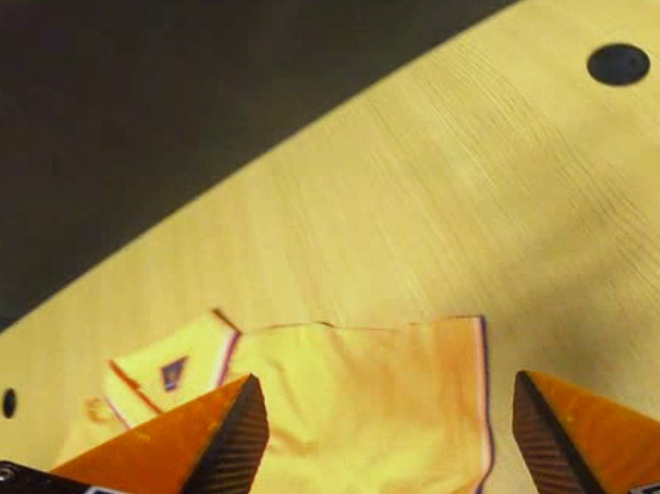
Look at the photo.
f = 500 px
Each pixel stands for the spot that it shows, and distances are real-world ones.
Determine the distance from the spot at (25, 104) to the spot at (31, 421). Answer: Approximately 441 mm
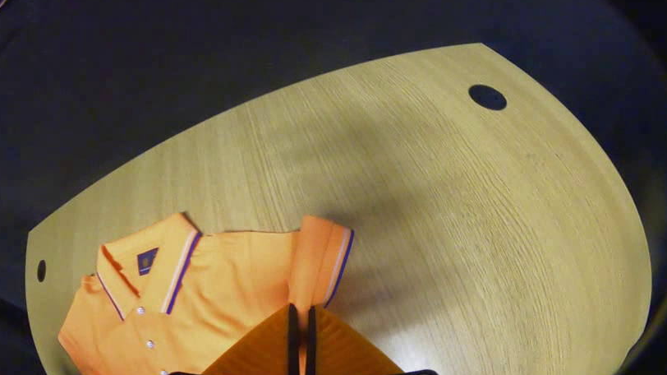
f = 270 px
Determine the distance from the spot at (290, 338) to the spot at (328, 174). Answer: Approximately 186 mm
